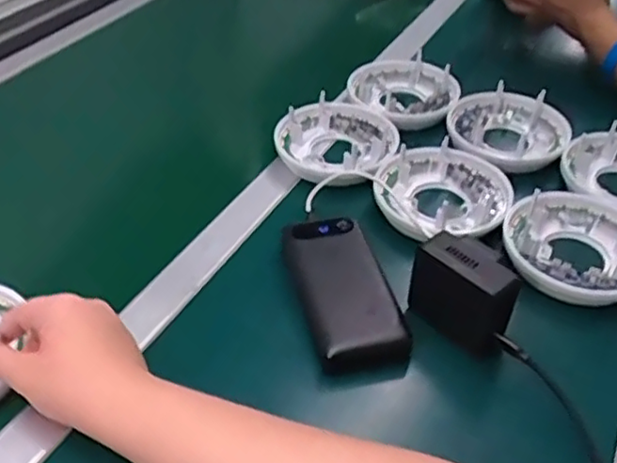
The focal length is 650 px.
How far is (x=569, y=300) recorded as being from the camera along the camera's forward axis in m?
0.549

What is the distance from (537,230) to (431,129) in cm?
17.4

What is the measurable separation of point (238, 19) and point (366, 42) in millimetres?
286

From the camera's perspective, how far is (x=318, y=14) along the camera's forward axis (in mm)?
1139

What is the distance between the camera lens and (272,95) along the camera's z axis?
130.9 centimetres

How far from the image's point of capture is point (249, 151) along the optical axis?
1.404 metres

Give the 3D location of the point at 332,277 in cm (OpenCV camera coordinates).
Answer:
(1.9, 3.7, 52.8)

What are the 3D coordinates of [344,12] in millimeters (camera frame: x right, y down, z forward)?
(61, -370, 1105)

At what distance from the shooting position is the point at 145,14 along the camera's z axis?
131.0cm

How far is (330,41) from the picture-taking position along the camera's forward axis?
1162 mm

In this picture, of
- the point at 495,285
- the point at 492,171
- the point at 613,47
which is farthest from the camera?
the point at 613,47

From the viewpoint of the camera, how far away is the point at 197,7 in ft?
4.220

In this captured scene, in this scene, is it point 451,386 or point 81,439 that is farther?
point 451,386

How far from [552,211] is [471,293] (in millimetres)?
182

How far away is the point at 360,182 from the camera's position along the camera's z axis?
2.060 feet

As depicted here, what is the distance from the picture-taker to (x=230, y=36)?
127.8cm

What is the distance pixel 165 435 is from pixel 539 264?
0.342 meters

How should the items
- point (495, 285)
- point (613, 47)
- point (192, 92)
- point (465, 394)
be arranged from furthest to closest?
1. point (192, 92)
2. point (613, 47)
3. point (465, 394)
4. point (495, 285)

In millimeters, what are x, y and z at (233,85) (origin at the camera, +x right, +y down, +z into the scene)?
(-153, -298, 1331)

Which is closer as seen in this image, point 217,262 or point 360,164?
point 217,262

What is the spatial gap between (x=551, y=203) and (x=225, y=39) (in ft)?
2.800

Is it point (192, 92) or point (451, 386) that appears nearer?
point (451, 386)
